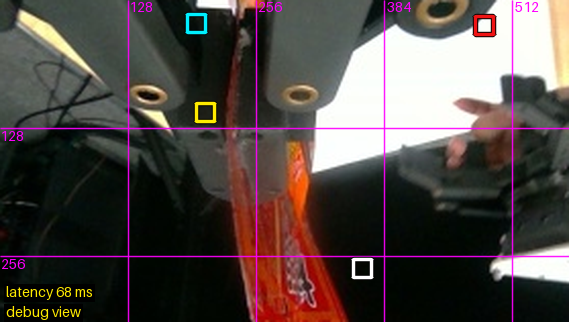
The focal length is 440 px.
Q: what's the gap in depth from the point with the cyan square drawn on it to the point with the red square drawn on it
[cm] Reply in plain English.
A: Around 42.3 centimeters deeper.
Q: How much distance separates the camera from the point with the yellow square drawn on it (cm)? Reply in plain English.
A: The depth is 8.1 centimeters.
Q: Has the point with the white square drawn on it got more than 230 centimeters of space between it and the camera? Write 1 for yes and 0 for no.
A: 0
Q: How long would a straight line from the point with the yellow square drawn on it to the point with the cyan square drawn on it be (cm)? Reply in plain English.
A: Roughly 1.8 centimeters.
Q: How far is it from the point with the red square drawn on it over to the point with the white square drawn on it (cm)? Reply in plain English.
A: Looks like 97.3 centimeters.
